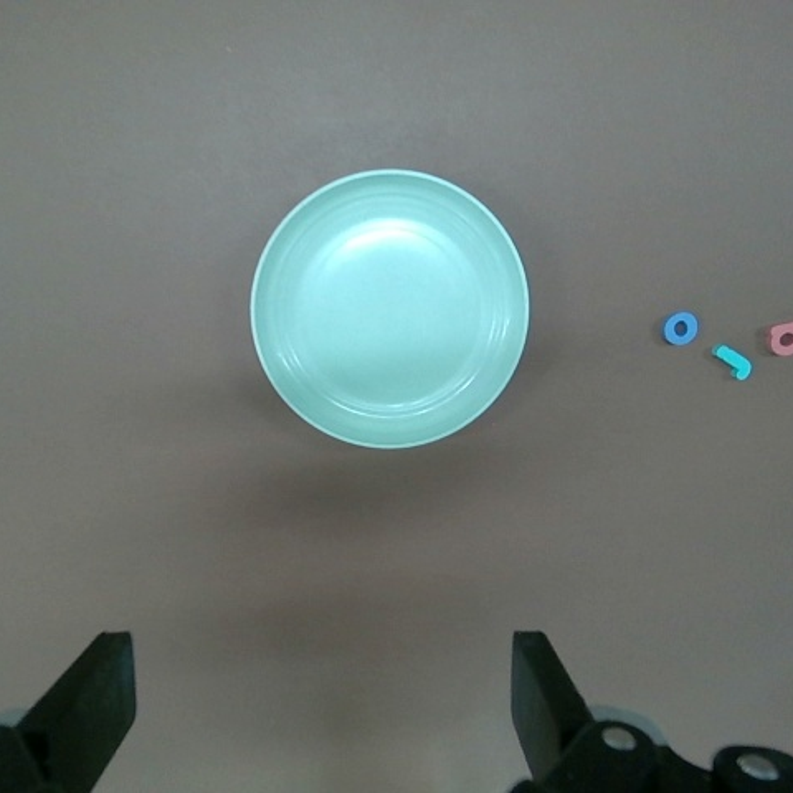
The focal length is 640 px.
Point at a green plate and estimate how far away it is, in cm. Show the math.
Position in the image: (390, 296)
Endpoints: (251, 308), (527, 308)
Size in the image = 527 - 251 = 276 px
Physical size ≈ 19.5 cm
Depth = focal length × physical size / size in the image = 640 × 19.5 / 276 = 45.2 cm
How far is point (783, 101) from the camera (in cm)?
44.4
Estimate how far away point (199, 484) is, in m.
0.51
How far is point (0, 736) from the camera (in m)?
0.11
